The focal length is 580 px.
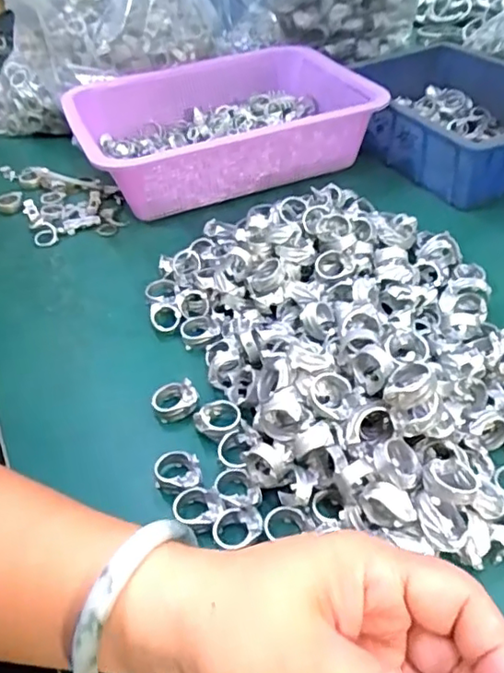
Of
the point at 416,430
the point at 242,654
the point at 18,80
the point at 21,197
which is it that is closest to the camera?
the point at 242,654

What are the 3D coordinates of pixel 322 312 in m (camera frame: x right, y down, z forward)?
(0.046, -0.016, 0.385)

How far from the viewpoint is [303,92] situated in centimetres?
67.1

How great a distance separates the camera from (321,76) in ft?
2.077

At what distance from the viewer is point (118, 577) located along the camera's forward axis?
221 mm

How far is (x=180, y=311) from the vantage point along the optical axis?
0.447m

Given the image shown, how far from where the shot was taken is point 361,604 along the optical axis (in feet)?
0.666

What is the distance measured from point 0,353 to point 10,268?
11.0 centimetres

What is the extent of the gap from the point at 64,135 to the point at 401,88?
42.0cm

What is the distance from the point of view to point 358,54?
2.359 ft

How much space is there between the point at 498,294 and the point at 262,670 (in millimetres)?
354

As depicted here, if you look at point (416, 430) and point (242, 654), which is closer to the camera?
point (242, 654)

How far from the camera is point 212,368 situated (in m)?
0.396

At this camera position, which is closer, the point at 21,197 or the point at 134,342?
the point at 134,342

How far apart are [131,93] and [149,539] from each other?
0.546 meters

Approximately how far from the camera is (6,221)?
0.579m

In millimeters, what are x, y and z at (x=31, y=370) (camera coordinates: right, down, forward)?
(-158, 24, 419)

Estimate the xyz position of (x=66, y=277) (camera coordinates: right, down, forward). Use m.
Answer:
(-0.163, -0.053, 0.508)

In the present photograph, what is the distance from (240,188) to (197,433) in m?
0.294

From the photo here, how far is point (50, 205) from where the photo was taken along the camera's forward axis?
0.590 metres

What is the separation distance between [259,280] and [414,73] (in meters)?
0.419

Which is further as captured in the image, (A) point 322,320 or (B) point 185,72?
(B) point 185,72

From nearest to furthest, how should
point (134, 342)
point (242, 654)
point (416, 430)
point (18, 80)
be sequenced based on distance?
point (242, 654)
point (416, 430)
point (134, 342)
point (18, 80)
